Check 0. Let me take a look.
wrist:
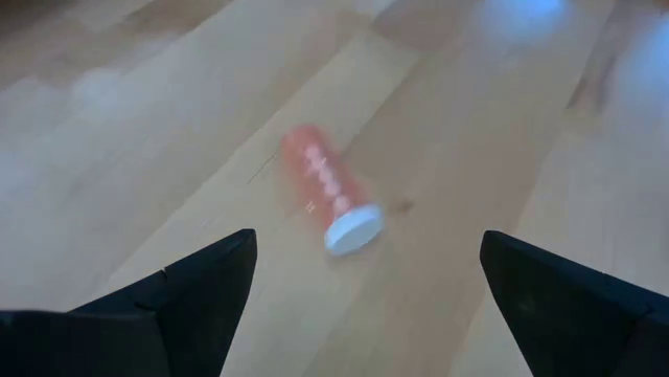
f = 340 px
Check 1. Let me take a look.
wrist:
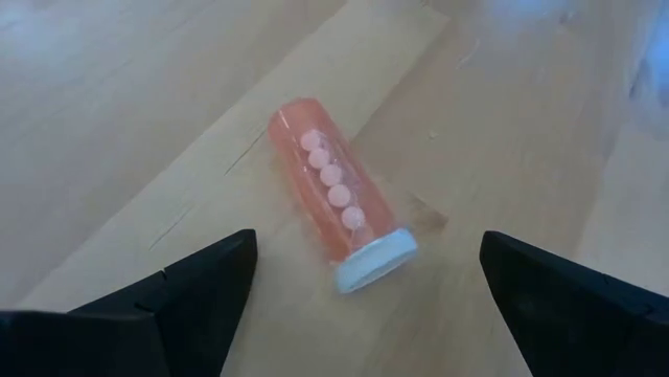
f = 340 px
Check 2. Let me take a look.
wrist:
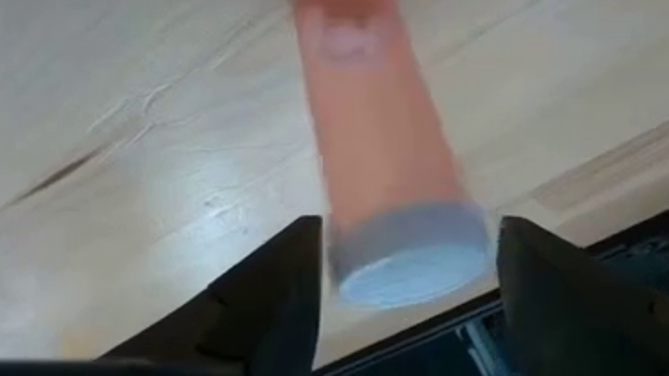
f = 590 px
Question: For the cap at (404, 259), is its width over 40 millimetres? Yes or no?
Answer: No

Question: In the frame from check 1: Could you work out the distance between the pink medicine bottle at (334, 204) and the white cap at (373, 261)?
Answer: 25 millimetres

